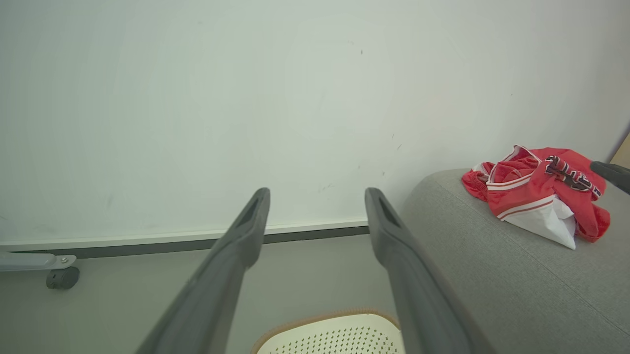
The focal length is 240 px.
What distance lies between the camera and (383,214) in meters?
0.099

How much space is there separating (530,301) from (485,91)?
61.9cm

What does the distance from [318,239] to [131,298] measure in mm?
551

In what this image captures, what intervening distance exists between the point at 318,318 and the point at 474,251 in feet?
1.160

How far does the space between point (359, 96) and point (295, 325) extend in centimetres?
56.2

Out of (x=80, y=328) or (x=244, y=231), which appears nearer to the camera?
(x=244, y=231)

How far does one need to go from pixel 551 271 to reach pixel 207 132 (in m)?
0.753

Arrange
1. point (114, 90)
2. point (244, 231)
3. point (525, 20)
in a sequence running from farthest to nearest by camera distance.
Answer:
point (525, 20), point (114, 90), point (244, 231)

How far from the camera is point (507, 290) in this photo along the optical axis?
431 mm

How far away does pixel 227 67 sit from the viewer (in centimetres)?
52.2

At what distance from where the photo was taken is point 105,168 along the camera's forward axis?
556 millimetres

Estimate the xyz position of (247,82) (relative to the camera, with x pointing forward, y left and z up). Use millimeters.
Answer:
(549, 164, 246)

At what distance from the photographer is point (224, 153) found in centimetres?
61.9

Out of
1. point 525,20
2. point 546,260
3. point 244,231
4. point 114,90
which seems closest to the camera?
point 244,231

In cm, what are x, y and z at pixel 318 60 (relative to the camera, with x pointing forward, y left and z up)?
(56.5, 0.0, 30.5)

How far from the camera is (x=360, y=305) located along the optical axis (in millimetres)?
651

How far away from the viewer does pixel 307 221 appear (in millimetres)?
809

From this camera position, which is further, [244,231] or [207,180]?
[207,180]

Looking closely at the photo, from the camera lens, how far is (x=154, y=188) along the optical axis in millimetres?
615

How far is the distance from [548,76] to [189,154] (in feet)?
3.730

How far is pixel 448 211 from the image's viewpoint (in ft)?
1.877

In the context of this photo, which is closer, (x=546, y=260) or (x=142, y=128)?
(x=546, y=260)

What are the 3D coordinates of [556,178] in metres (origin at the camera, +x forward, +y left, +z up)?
(0.446, -0.465, 0.018)
